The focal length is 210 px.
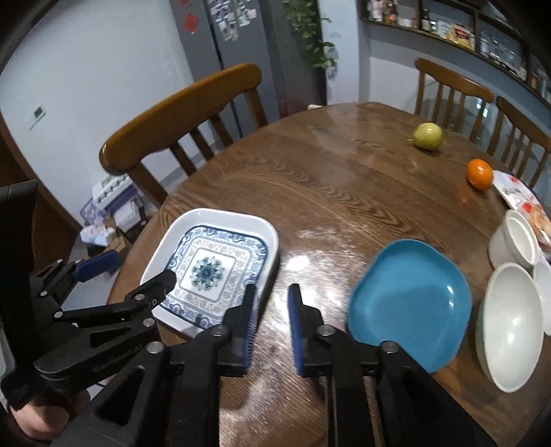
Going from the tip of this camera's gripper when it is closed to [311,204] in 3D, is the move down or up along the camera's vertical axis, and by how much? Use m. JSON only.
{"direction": "up", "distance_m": 0.079}

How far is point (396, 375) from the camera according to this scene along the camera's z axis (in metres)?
0.048

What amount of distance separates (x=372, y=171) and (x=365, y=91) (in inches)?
47.45

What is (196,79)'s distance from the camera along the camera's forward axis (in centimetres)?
125.3

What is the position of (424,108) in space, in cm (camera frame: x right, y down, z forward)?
(89.8, -75.5, 85.2)

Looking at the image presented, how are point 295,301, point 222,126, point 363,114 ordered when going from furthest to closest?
1. point 222,126
2. point 363,114
3. point 295,301

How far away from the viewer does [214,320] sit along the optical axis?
0.653 feet

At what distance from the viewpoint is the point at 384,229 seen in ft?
0.788

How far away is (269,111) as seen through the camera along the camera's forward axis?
3.555 feet

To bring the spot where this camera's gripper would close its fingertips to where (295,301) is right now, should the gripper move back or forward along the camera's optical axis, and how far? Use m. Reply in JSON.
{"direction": "back", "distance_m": 0.032}

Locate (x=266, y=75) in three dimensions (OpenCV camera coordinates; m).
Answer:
(-0.039, -0.839, 0.883)

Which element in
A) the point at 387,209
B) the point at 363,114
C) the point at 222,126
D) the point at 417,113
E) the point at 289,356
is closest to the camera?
the point at 289,356

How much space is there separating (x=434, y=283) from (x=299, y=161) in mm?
271

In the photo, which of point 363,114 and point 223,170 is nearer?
point 223,170

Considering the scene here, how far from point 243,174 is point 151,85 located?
1508 mm

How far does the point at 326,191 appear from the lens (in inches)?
11.41

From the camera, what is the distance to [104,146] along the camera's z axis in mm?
253

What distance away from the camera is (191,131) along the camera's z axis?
0.429m

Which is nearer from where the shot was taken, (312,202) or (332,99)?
(312,202)

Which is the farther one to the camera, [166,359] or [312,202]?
[312,202]

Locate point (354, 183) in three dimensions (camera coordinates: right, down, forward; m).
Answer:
(0.119, -0.077, 0.291)

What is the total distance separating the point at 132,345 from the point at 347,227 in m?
0.245

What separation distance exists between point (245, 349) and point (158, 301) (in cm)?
9.1

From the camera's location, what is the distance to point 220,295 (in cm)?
21.4

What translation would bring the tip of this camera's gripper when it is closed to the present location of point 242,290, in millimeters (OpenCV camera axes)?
(-33, 20, 85)

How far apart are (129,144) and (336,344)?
1.368ft

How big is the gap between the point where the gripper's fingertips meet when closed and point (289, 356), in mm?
93
